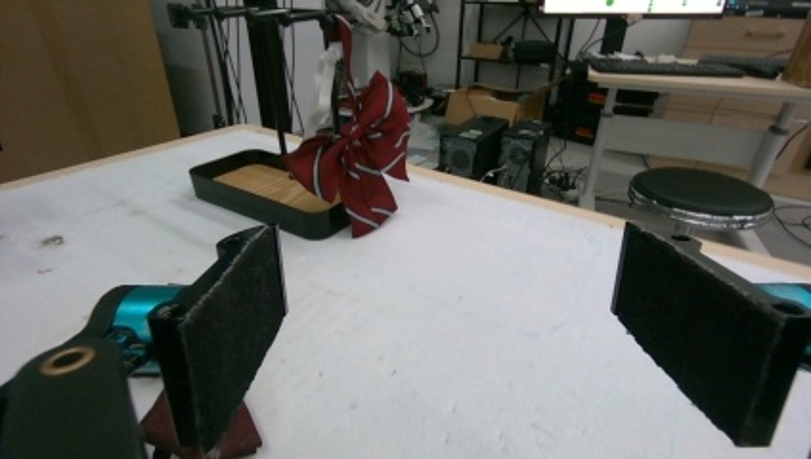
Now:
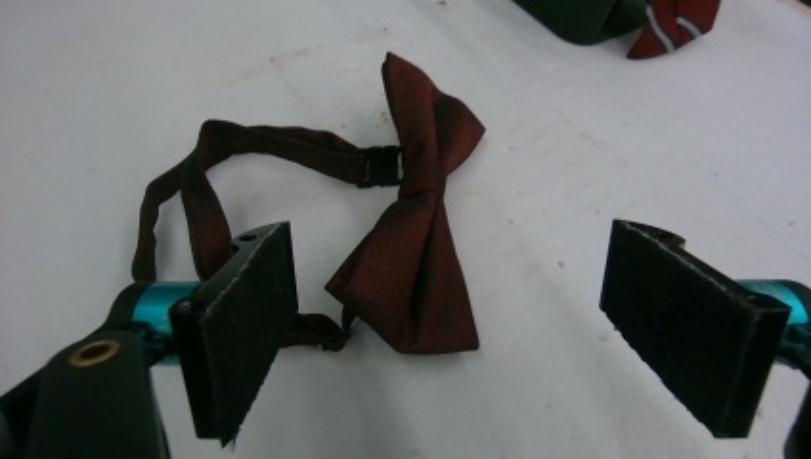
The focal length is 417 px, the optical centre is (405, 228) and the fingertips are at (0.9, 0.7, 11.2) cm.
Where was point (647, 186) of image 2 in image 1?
[373, 307]
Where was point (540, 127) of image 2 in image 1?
[298, 296]
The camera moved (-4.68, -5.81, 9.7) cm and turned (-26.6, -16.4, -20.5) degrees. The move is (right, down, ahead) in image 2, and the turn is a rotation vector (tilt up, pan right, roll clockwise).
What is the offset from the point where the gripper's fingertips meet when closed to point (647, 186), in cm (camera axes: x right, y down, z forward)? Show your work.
Same point in image 1: (373, 307)
Lens distortion: small
Without the rotation = (373, 307) rotated by (26.6, 16.4, 20.5) degrees = (503, 117)
Parallax in x = 503 - 647 = -144 px
Pixels from centre = 503 - 405 = 98 px
Depth = (focal length × move right - pixels from centre × move ahead) / parallax = (417 × (-4.68) - 98 × 9.7) / (-144) = (-1951.56 - 950.6) / (-144) = -2902.16 / (-144) = 20.2 cm
Right of the camera = (x - centre x) × depth / focal length = (647 - 405) × 20.2 / 417 = 11.7 cm
Down from the camera = (y - centre y) × depth / focal length = (186 - 228) × 20.2 / 417 = -2.0 cm
Offset = (right, down, depth) - fingertips = (11.7, -2.0, 20.2) - (0.9, 0.7, 11.2) = (10.8, -2.7, 9.0) cm
Would the fingertips close on that exact spot? no
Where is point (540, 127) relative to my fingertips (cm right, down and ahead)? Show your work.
Same point in image 1: (298, 296)
Lens distortion: small
Without the rotation = (298, 296) rotated by (26.6, 16.4, 20.5) degrees = (436, 80)
Parallax in x = 436 - 540 = -104 px
Pixels from centre = 436 - 405 = 31 px
Depth = (focal length × move right - pixels from centre × move ahead) / parallax = (417 × (-4.68) - 31 × 9.7) / (-104) = (-1951.56 - 300.7) / (-104) = -2252.26 / (-104) = 21.7 cm
Right of the camera = (x - centre x) × depth / focal length = (540 - 405) × 21.7 / 417 = 7.0 cm
Down from the camera = (y - centre y) × depth / focal length = (127 - 228) × 21.7 / 417 = -5.3 cm
Offset = (right, down, depth) - fingertips = (7.0, -5.3, 21.7) - (0.9, 0.7, 11.2) = (6.1, -6.0, 10.5) cm
Would the fingertips close on that exact spot? no
